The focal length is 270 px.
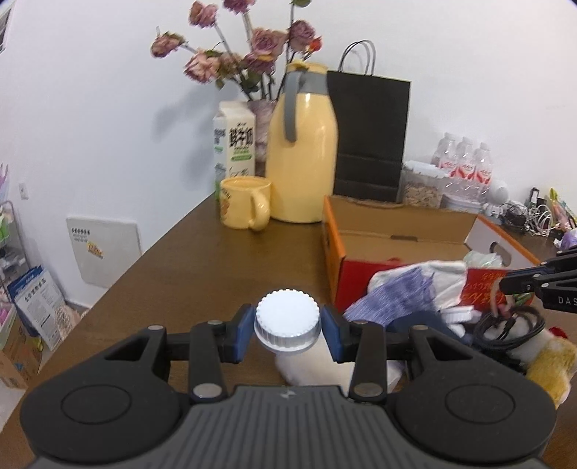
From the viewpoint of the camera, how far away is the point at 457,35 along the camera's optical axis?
0.519m

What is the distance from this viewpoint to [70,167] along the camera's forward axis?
2.665 feet

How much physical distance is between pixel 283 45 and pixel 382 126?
0.287m

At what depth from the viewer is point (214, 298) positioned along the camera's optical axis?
1.021ft

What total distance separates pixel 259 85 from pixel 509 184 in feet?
2.674

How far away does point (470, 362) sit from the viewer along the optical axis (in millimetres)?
61

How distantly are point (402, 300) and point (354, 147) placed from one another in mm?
444

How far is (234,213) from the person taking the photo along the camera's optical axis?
1.589 ft

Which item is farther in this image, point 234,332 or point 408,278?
point 408,278

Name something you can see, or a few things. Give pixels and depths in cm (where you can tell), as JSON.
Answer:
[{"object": "frosted plastic container", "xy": [312, 369], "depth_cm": 18.4}, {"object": "yellow plush toy", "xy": [551, 365]}, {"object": "red-and-orange cardboard box", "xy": [364, 233], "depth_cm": 49.4}, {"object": "purple cloth pouch", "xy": [393, 299], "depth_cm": 25.5}, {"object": "brown bench", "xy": [202, 262], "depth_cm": 38.3}, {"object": "white ribbed cap", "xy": [287, 324], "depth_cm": 13.4}]

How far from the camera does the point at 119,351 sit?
0.074m

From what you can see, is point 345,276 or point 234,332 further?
point 345,276

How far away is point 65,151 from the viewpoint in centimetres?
78.7

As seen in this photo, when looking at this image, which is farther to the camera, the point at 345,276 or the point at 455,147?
the point at 455,147

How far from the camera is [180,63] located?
0.649 metres

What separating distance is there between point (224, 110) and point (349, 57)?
36.9 cm

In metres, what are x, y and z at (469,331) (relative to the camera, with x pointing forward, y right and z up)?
(0.253, 0.210, -0.110)

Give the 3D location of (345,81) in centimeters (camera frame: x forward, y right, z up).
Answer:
(55.3, 13.0, 35.2)
